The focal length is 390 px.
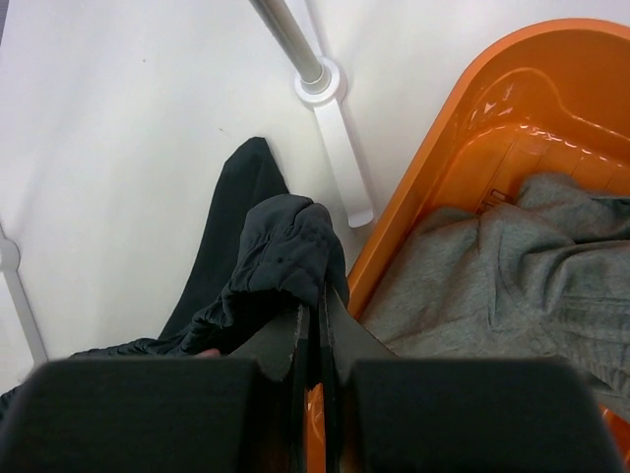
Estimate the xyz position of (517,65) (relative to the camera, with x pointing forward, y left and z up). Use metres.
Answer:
(0.289, -0.150, 0.133)

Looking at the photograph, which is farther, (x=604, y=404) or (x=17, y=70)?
(x=17, y=70)

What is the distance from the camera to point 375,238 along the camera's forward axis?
272mm

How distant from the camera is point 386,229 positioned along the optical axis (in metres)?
0.270

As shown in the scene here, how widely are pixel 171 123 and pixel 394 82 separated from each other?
0.293 m

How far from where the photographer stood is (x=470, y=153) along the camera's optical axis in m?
0.399

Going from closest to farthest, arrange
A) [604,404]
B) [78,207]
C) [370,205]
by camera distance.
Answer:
[604,404] → [370,205] → [78,207]

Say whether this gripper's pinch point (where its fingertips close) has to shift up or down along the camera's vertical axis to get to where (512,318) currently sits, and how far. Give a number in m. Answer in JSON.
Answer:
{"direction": "down", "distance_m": 0.040}

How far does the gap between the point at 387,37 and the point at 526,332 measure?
1.172 feet

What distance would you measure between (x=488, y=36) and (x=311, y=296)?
436 millimetres

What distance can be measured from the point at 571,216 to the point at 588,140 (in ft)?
0.320

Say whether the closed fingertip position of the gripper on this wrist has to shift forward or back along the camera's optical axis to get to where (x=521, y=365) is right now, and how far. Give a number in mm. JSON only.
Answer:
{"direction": "back", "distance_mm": 116}

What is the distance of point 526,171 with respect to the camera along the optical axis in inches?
15.23

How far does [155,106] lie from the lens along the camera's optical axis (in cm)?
52.0

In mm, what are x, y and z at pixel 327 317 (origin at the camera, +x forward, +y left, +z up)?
(105, -2, -21)

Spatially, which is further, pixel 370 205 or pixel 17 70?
pixel 17 70

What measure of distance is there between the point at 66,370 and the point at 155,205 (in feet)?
1.694

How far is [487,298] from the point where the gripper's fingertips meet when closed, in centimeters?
19.9

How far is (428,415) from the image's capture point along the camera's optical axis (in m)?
0.031

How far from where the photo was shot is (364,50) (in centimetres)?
45.8

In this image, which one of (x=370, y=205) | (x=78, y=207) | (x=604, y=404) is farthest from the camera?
(x=78, y=207)

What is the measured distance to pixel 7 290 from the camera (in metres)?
0.531

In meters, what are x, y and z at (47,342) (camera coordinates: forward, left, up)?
(0.534, 0.380, -0.142)

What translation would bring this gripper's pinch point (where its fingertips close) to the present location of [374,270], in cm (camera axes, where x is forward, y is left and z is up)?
(16.3, -4.7, -0.5)

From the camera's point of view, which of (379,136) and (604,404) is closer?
(604,404)

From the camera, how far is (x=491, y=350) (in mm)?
331

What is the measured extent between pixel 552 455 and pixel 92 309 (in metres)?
0.594
